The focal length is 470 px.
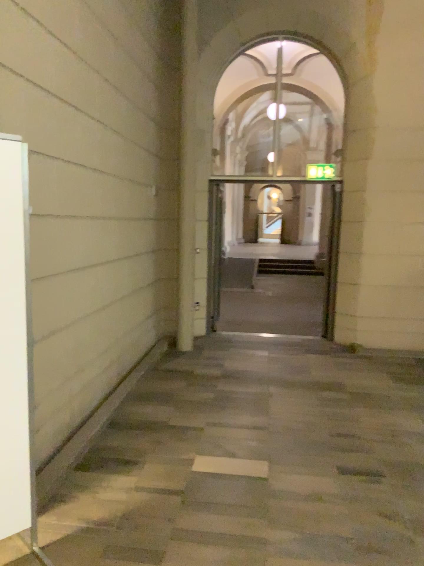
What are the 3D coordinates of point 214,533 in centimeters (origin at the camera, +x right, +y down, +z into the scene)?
(2, 132, 241)

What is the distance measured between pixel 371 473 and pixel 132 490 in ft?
4.98

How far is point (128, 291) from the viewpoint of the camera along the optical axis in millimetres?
4738

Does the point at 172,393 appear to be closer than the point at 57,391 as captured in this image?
No

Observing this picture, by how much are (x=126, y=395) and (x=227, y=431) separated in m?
1.06

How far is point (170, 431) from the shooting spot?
140 inches

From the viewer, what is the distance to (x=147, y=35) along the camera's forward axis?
4.91 meters

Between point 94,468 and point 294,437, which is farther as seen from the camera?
point 294,437

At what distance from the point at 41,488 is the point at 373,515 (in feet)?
6.14

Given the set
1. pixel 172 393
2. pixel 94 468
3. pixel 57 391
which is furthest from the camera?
pixel 172 393

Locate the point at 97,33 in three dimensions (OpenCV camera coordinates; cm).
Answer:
(-88, -187, 360)

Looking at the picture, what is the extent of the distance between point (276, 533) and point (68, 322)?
1.91 m

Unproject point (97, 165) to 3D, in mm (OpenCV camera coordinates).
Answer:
(-908, -883, 3725)

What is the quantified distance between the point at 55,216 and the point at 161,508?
1.88 meters

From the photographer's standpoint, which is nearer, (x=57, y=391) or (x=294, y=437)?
(x=57, y=391)

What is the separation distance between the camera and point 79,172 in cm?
339

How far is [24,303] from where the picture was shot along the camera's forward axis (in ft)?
6.80

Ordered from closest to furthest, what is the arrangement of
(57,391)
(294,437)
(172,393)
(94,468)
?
(94,468)
(57,391)
(294,437)
(172,393)

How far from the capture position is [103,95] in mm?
3771

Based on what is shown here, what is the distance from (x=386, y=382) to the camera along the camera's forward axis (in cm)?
470

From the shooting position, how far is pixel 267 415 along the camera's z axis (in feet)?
12.7

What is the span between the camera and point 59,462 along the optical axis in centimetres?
292

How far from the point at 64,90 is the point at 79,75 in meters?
0.30
